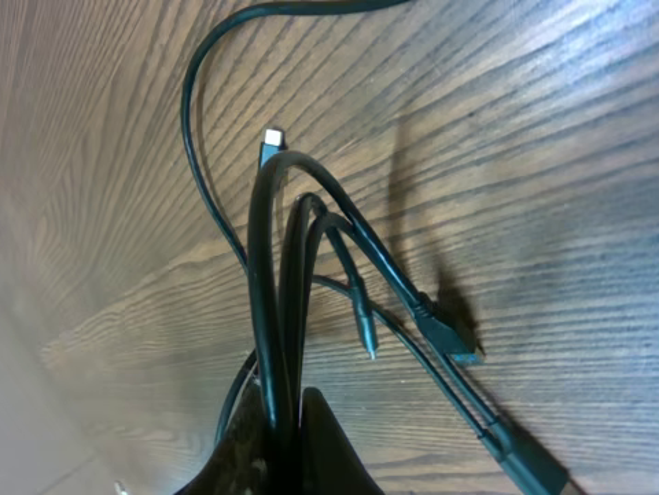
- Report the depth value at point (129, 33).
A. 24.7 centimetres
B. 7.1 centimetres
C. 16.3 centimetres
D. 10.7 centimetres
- A
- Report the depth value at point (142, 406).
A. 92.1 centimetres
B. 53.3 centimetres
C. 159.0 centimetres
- B
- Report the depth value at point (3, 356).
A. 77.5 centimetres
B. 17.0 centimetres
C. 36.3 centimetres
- A
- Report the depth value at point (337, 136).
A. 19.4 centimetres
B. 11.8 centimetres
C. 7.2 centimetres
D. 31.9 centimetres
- A
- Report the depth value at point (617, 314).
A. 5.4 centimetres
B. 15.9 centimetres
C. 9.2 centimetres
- B
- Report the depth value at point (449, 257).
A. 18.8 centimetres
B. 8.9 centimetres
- A
